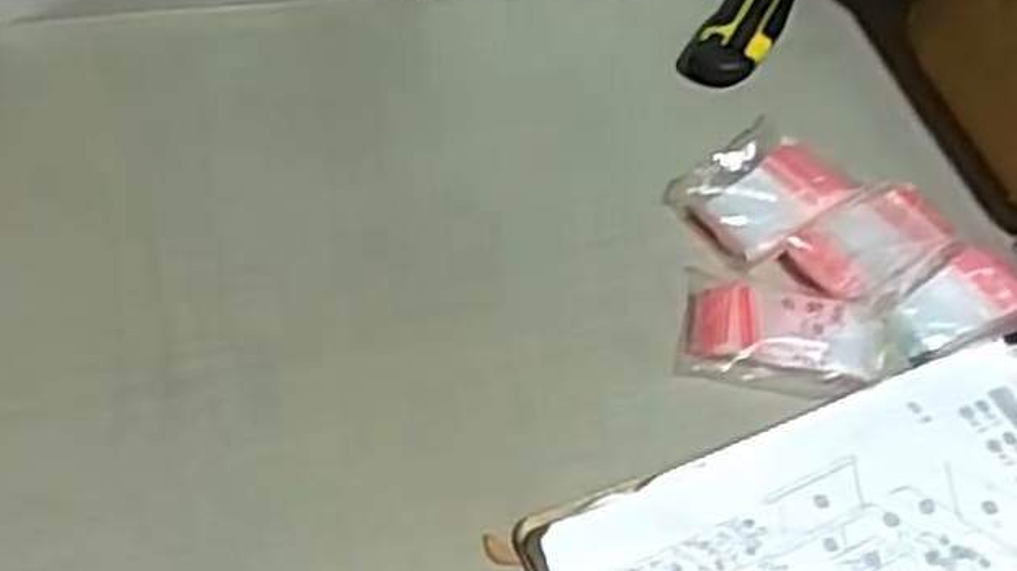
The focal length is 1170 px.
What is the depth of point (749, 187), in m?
0.630
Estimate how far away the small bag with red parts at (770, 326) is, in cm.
59.2
